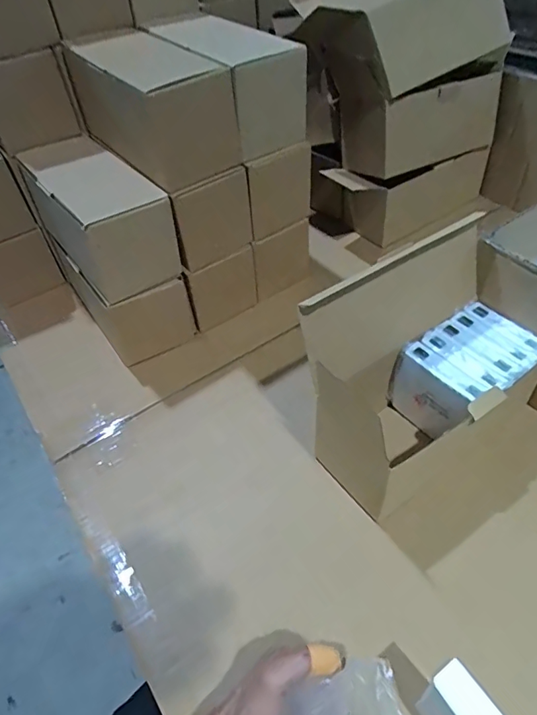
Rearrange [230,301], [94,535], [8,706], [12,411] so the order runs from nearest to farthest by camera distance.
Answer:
[94,535] → [230,301] → [8,706] → [12,411]

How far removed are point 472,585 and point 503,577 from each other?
0.027m

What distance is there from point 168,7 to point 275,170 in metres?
0.351

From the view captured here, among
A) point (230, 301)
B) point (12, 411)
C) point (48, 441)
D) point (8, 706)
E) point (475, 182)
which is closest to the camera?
point (48, 441)

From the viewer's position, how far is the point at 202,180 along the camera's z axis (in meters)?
0.497

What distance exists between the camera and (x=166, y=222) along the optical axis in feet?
1.697

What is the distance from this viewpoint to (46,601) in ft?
3.695

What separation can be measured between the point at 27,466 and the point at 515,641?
1.360m

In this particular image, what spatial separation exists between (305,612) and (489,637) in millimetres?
143

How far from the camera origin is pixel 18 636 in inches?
42.54

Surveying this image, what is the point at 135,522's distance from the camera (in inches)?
17.86

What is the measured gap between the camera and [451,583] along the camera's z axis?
391 mm

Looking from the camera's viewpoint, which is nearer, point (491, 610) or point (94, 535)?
point (491, 610)

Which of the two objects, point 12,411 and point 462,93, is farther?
point 12,411

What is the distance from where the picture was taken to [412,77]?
22.67 inches

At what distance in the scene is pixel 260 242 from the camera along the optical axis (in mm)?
595

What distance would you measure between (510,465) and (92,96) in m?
0.605

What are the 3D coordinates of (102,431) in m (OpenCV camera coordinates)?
(-0.182, 0.081, 0.518)

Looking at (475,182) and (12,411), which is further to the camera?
(12,411)

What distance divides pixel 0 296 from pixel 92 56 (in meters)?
0.355

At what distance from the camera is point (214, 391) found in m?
0.553

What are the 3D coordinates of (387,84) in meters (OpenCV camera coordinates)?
(0.142, -0.326, 0.562)

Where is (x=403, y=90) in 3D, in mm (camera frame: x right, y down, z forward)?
(165, -327, 577)
